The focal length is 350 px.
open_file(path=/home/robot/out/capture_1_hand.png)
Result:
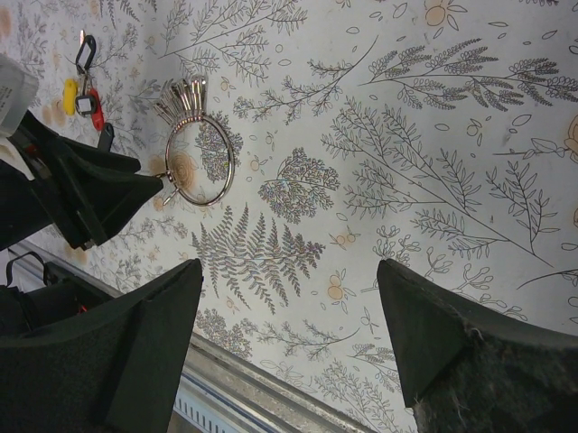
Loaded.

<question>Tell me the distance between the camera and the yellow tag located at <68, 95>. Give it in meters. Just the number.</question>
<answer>0.439</answer>
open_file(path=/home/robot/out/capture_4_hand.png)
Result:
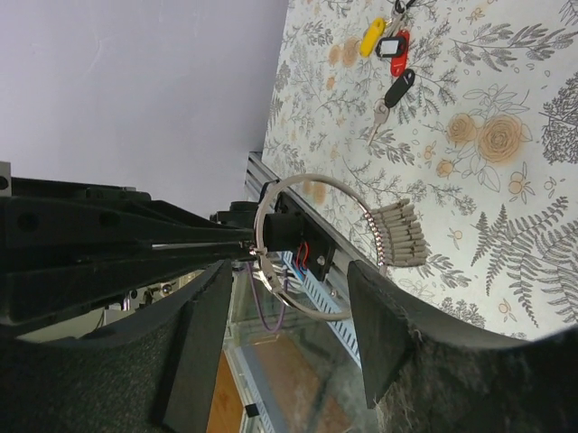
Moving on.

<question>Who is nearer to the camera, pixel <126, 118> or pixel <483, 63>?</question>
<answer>pixel <483, 63></answer>
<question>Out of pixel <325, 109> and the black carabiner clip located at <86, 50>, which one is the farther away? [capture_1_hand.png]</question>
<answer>black carabiner clip located at <86, 50></answer>
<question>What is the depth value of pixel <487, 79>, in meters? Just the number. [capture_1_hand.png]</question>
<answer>0.187</answer>
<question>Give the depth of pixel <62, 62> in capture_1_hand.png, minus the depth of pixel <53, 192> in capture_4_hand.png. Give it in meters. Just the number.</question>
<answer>0.257</answer>
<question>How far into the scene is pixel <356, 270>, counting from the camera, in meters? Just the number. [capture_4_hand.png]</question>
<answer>0.132</answer>
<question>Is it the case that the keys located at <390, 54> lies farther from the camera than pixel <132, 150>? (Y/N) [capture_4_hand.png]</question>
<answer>N</answer>
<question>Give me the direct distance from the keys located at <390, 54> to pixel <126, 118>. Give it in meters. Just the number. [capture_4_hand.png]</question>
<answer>0.519</answer>
